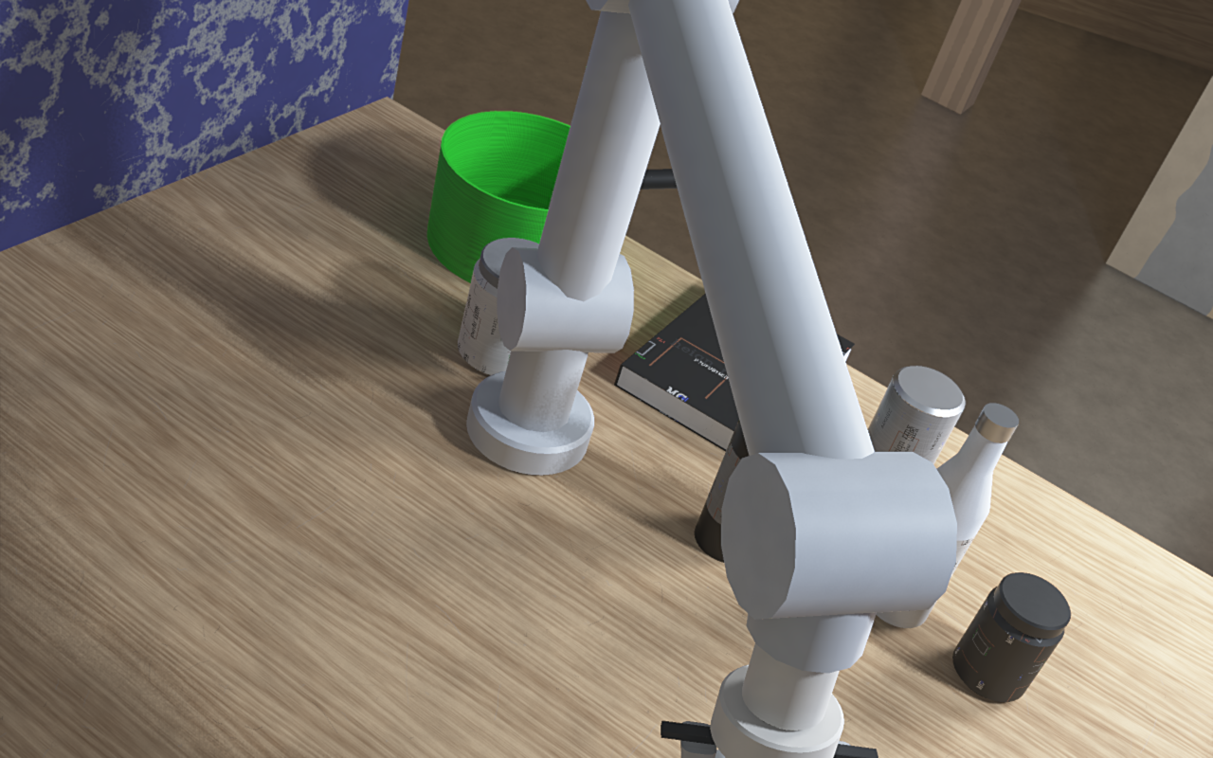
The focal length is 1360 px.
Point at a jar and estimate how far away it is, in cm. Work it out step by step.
Pixel: (1011, 637)
Opposite edges: (974, 692), (1048, 581)
Size in the image = √((1048 - 974)² + (692 - 581)²) = 133 px
Real size ≈ 11.4 cm
Depth = focal length × real size / size in the image = 1360 × 11.4 / 133 = 116.6 cm
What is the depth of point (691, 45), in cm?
90.6
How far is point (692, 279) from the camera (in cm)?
158.0
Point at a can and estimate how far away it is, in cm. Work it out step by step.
Pixel: (916, 413)
Opposite edges: (882, 399), (951, 433)
Size in the image = √((951 - 882)² + (433 - 399)²) = 77 px
Real size ≈ 7.2 cm
Depth = focal length × real size / size in the image = 1360 × 7.2 / 77 = 127.2 cm
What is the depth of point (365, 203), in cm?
153.6
